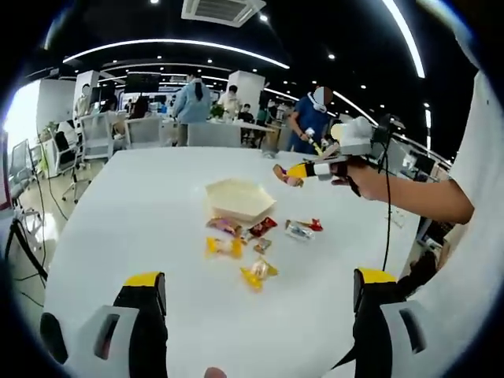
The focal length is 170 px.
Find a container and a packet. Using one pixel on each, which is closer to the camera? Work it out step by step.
Container: at (238, 199), depth ≈ 51.5 cm
Packet: at (281, 173), depth ≈ 36.6 cm
Depths: 36.6 < 51.5
Closer: packet
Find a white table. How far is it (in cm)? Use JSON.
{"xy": [141, 204], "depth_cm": 40.1}
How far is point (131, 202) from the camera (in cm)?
39.3
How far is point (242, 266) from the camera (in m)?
0.308
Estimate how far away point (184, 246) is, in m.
0.320
